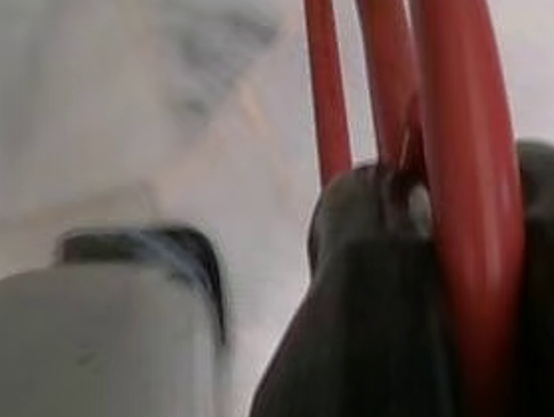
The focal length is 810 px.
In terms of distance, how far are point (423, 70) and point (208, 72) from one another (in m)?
0.539

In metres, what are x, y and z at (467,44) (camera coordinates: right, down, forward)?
(0.017, -0.014, 0.068)

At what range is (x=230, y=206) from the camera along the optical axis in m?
0.606

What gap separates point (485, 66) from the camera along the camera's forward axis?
6.9 cm

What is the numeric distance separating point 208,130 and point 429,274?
0.544 metres

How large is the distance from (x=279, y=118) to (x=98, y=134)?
136 millimetres

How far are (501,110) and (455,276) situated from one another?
0.050 ft

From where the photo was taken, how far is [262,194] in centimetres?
60.4

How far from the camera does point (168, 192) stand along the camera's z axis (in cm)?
60.7

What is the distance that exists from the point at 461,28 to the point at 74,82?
0.566m

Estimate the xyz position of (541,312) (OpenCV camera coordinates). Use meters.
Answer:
(0.021, 0.008, 0.063)

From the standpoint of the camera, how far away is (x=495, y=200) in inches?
2.62

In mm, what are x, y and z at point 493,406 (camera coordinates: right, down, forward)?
(17, 16, 64)

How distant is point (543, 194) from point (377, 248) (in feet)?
0.053

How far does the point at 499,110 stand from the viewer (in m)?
0.069

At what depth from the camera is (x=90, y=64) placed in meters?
0.602

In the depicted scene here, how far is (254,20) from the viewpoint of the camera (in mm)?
594

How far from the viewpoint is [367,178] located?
3.16 inches
